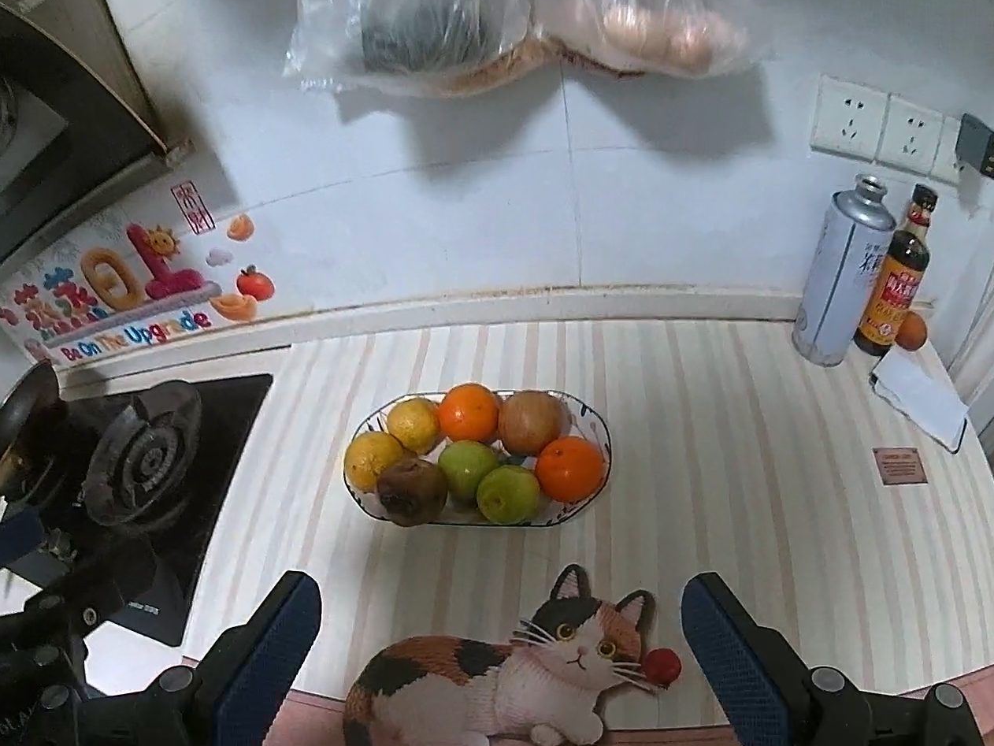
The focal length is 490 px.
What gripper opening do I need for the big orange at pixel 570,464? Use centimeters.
6.2 centimeters

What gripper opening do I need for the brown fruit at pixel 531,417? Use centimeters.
6.8 centimeters

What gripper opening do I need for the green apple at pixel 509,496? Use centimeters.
5.5 centimeters

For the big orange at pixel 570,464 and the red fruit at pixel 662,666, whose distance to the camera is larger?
the big orange

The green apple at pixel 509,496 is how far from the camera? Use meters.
0.418 meters

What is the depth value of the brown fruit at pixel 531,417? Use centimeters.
45.9 centimeters

